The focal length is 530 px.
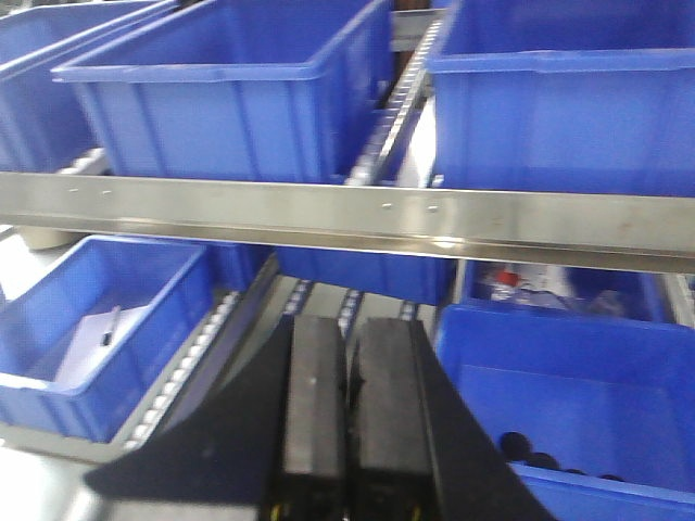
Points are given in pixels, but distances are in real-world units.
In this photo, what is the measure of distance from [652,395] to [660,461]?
133 mm

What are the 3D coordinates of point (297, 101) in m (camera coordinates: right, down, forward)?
(-0.047, -0.166, 0.661)

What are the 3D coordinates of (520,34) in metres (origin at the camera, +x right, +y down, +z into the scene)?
(0.350, -0.381, 1.019)

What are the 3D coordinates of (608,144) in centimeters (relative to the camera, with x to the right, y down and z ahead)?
(29.2, -9.7, 57.6)

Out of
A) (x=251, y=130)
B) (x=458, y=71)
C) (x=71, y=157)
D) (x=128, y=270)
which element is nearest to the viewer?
(x=458, y=71)

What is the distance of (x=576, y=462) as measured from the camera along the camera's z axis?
36.01 inches

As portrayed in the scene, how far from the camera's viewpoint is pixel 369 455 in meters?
0.076

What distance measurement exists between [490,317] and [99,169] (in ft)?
2.435

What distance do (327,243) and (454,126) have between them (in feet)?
0.740

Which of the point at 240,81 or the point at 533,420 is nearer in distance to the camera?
the point at 240,81

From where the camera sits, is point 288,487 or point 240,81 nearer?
point 288,487

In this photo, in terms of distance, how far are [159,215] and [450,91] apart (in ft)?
1.475

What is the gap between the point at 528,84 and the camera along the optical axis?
56.7 cm

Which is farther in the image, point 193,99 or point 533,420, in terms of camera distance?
point 533,420

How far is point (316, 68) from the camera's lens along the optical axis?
645 mm

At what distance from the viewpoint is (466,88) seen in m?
0.596

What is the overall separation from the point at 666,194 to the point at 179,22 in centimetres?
81.6

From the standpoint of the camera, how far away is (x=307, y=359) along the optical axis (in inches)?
3.82

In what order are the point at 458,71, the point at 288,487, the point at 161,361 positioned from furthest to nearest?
the point at 161,361 → the point at 458,71 → the point at 288,487

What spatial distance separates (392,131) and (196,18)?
0.445m

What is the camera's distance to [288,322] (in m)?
0.113

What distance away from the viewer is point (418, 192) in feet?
2.121

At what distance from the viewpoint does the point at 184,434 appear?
7.4 cm
